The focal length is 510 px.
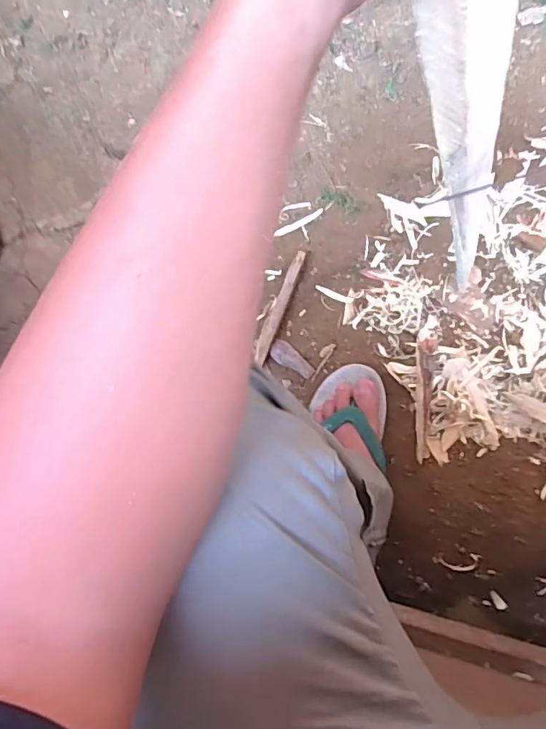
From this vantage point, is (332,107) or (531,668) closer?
(531,668)

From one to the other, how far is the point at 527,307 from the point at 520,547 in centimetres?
28.8

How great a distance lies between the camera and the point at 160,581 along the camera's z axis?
0.661 ft

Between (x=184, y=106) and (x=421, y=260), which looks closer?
(x=184, y=106)

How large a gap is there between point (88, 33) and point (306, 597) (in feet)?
2.713

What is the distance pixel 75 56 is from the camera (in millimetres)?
756

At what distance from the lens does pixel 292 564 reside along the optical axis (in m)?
0.267

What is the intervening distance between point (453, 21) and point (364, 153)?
464mm

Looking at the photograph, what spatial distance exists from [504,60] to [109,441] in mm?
275

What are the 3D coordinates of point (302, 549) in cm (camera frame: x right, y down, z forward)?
(1.6, 9.6, 27.1)

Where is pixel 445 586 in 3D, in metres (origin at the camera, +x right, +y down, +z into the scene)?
(0.218, 0.279, 0.647)

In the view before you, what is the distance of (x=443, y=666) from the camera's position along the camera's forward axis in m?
0.582

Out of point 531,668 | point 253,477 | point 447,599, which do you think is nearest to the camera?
point 253,477

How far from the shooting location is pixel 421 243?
2.112 feet

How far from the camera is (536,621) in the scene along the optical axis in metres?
0.637

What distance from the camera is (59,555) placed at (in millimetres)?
171

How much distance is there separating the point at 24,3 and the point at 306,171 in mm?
506

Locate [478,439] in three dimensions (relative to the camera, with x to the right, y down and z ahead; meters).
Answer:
(0.251, 0.090, 0.615)

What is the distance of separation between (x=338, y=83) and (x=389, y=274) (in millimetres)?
284

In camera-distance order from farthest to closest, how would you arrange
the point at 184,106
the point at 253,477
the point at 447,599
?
the point at 447,599, the point at 253,477, the point at 184,106

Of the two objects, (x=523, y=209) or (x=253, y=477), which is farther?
(x=523, y=209)

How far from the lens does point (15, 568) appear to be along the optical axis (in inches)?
6.61

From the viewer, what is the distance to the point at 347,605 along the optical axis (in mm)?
295
